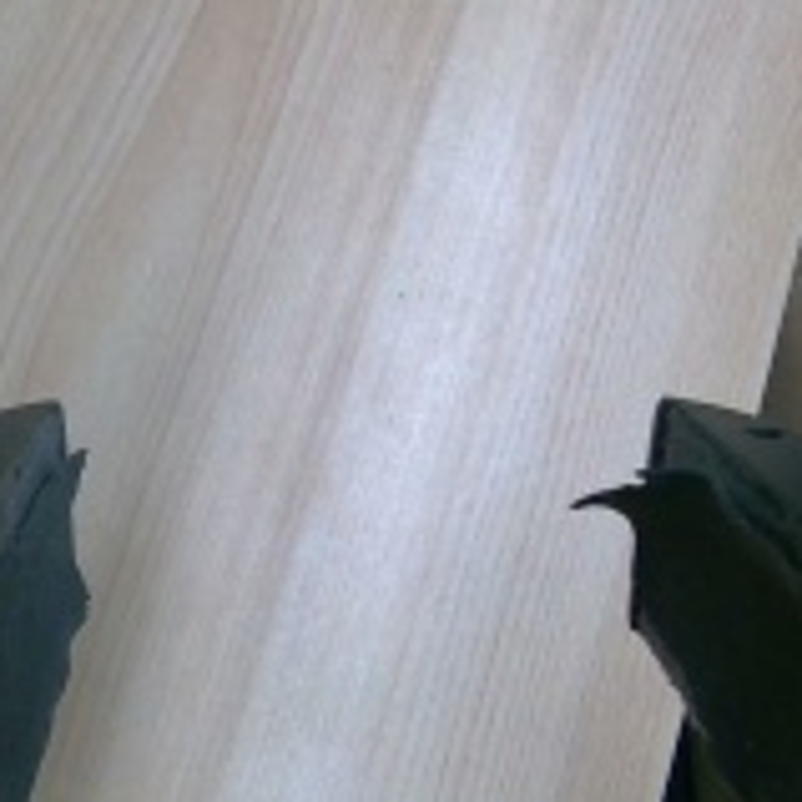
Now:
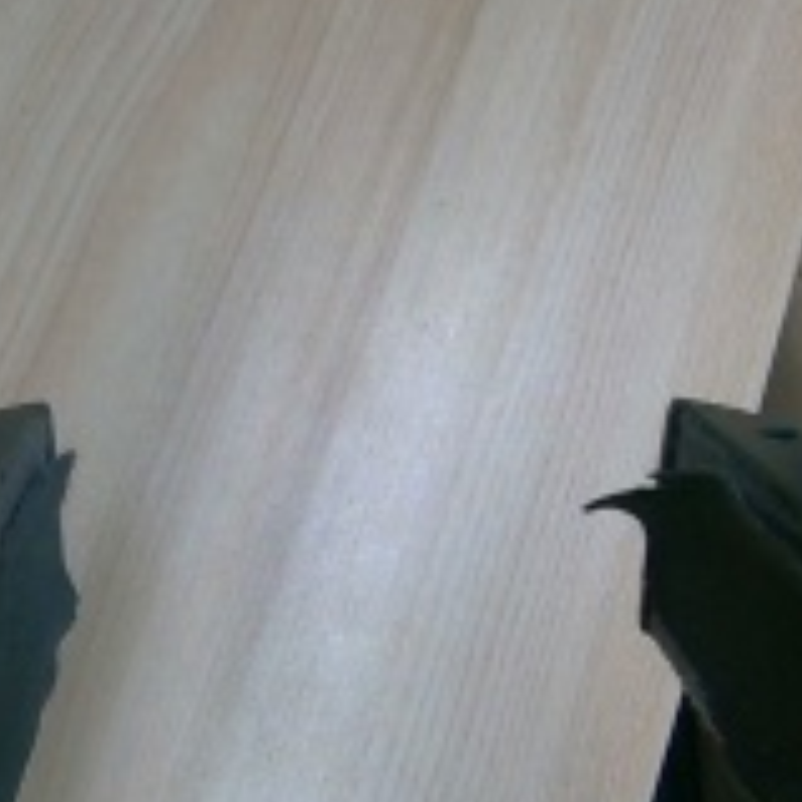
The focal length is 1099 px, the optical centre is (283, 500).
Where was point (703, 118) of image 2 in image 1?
[695, 118]
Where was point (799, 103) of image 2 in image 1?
[791, 98]
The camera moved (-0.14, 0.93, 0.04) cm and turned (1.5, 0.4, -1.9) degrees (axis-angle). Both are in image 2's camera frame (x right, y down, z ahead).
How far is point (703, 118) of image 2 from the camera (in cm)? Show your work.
Same point in image 1: (695, 118)
Lens distortion: small
Corrected for the turn = (695, 118) rotated by (-1.5, -0.4, 1.9) degrees = (695, 164)
Disparity in y = 164 − 118 = 46 px
Pixels from centre = 164 − 500 = -336 px
Depth = (focal length × move down − pixels from centre × move ahead) / disparity = (1099 × 0.93 − (-336) × 0.04) / 46 = (1022.07 − (-13.44)) / 46 = 1035.51 / 46 = 22.5 cm
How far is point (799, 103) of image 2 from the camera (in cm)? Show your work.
Same point in image 1: (791, 98)
Lens distortion: small
Corrected for the turn = (791, 98) rotated by (-1.5, -0.4, 1.9) degrees = (790, 148)
Disparity in y = 148 − 103 = 45 px
Pixels from centre = 148 − 500 = -352 px
Depth = (focal length × move down − pixels from centre × move ahead) / disparity = (1099 × 0.93 − (-352) × 0.04) / 45 = (1022.07 − (-14.08)) / 45 = 1036.15 / 45 = 23.0 cm
